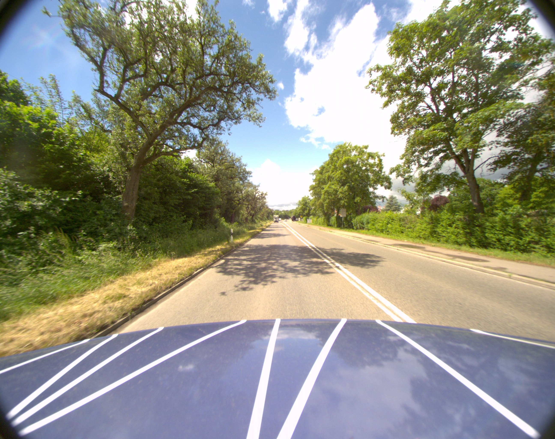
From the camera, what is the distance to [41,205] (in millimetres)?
5991

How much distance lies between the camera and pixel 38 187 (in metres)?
6.66

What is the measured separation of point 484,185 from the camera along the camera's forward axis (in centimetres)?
5893

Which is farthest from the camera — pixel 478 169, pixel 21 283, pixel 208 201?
pixel 208 201

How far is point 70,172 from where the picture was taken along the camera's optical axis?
7692mm

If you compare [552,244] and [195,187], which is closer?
[552,244]

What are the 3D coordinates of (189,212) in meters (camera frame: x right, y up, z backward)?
(-6.42, 0.62, -14.07)

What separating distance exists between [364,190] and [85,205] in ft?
83.6

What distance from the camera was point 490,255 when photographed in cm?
806

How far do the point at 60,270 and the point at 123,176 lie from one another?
462 cm

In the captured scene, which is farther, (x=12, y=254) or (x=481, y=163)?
(x=481, y=163)

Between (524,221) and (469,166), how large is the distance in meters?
3.80

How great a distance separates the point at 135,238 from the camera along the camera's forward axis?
8087 millimetres

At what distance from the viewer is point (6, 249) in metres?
5.09

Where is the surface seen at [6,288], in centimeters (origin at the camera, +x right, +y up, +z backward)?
(-513, -125, -367)

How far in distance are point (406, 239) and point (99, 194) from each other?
18048 millimetres

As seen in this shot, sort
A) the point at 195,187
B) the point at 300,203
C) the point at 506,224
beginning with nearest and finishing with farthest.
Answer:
the point at 506,224 < the point at 195,187 < the point at 300,203

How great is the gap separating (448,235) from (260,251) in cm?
1091

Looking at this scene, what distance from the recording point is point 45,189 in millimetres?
6954

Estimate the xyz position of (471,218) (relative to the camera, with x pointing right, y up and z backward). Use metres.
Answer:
(10.02, 0.14, -10.11)

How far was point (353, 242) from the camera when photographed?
13697mm

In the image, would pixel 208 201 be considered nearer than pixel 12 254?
No

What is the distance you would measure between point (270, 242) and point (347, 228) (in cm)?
1550
